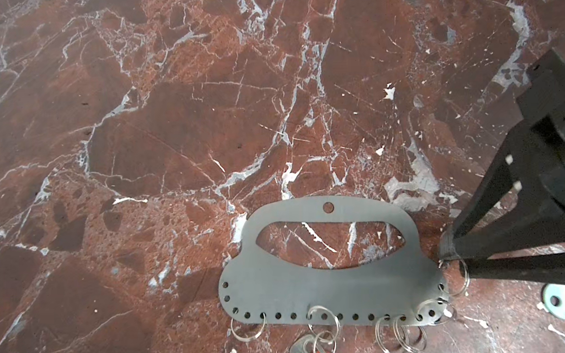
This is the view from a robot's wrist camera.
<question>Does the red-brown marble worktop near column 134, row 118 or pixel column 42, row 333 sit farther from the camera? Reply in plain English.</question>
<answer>The red-brown marble worktop near column 134, row 118, by depth.</answer>
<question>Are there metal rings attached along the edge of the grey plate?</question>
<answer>Yes, several metal rings hang from the holes along its lower edge.</answer>
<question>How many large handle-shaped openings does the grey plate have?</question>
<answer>One</answer>
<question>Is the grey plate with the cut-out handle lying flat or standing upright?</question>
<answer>Lying flat</answer>
